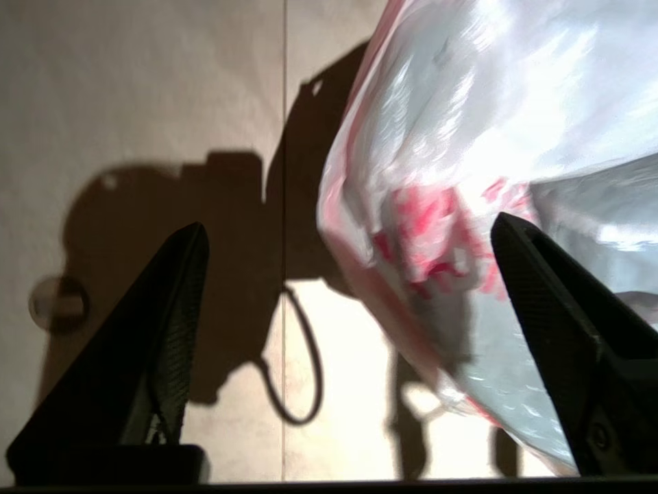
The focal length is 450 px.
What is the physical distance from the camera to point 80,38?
1.368 ft

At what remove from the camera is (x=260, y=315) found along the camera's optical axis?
1.460ft

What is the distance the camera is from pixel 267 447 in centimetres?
45.9

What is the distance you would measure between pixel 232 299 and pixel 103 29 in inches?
11.32

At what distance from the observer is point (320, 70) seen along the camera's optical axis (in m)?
0.43

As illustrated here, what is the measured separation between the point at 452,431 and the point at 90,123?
0.48m

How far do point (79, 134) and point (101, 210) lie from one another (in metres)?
0.08

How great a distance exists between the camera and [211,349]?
44.3cm

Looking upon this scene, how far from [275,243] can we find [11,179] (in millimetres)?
264

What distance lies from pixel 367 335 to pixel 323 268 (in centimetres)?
8.3

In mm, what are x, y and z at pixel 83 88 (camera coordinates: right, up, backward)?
(-238, 153, -419)

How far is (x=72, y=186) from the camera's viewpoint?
423 millimetres

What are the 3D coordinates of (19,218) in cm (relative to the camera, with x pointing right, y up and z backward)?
(-30.3, 2.8, -42.0)

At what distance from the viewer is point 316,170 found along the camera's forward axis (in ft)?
1.43

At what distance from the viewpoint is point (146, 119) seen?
1.392 feet

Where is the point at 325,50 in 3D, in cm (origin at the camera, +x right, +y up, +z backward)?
(-0.4, 19.0, -43.1)

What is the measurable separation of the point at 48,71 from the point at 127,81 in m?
0.08

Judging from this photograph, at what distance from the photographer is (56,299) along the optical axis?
1.400 feet
